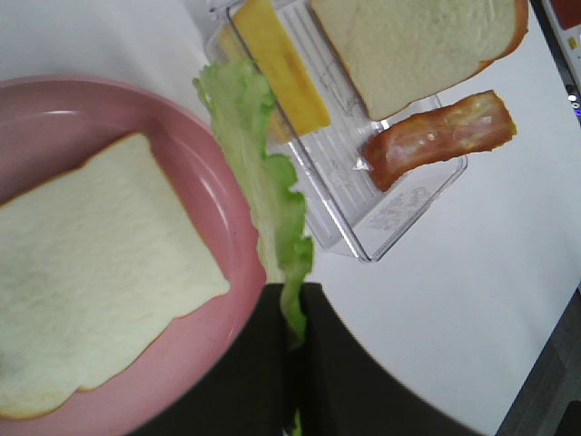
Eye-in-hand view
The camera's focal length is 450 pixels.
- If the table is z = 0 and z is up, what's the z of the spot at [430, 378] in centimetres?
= 0.0
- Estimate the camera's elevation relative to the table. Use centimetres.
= 27.7
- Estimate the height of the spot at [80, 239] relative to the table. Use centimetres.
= 2.9
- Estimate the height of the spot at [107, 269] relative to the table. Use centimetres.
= 2.9
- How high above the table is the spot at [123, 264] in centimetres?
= 2.9
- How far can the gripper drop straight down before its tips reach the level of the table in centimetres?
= 17.2
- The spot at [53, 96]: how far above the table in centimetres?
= 2.4
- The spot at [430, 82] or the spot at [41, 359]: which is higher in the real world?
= spot at [430, 82]
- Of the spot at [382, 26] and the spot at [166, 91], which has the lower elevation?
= spot at [166, 91]
